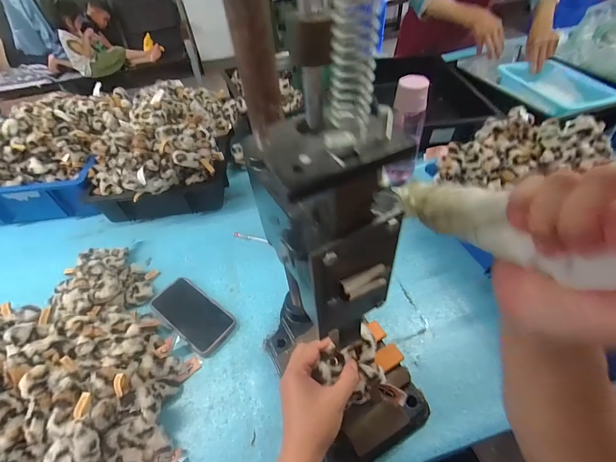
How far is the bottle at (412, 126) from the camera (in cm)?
74.6
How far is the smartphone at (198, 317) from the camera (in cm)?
56.9
